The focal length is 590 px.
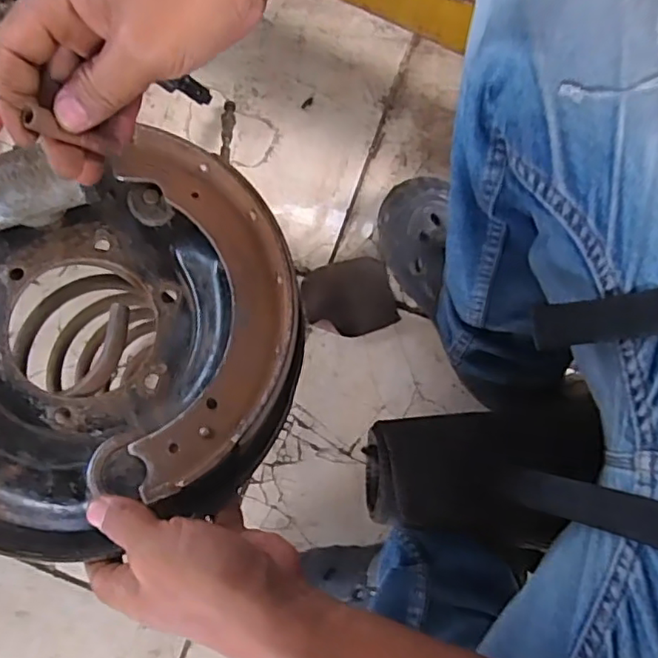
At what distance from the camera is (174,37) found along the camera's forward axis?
24.9cm

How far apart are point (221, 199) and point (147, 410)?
142 millimetres

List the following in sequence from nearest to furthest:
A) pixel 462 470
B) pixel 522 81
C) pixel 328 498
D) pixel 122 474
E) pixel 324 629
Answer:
pixel 324 629 < pixel 122 474 < pixel 522 81 < pixel 462 470 < pixel 328 498

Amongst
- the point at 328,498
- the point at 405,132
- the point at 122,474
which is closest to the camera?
the point at 122,474

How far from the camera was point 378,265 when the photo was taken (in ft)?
2.303

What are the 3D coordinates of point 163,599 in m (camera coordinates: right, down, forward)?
(-0.076, 0.123, 0.259)

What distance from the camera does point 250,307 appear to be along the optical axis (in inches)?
14.34

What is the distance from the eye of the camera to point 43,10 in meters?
0.244

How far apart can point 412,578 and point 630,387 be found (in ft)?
0.742

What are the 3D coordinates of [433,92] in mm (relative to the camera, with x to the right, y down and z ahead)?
(122, -289, 758)

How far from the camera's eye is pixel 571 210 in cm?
35.0

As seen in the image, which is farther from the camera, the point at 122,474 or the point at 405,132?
the point at 405,132

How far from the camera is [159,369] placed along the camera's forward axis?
364 millimetres

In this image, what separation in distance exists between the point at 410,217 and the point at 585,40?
0.348 m

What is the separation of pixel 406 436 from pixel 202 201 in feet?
0.817

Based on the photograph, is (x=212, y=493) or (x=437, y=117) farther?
(x=437, y=117)

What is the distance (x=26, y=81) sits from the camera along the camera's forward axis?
0.852 feet

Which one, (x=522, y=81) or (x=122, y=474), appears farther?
(x=522, y=81)

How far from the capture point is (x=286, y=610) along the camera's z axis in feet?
0.853

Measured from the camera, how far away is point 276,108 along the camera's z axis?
0.732 m

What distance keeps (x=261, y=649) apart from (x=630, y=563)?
0.218 meters

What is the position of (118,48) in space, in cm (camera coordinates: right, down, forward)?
(-9.1, -11.9, 24.6)

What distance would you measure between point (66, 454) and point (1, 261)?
135 millimetres
